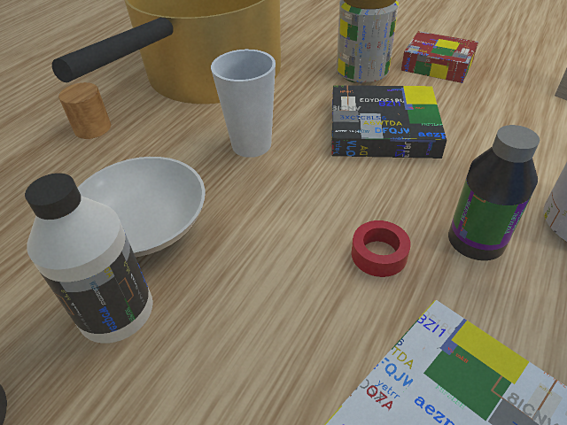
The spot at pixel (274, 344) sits 0.366 m from the camera.
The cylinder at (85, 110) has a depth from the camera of 0.539 m.
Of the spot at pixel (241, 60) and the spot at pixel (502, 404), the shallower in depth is the spot at pixel (502, 404).
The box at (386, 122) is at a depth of 0.523 m.
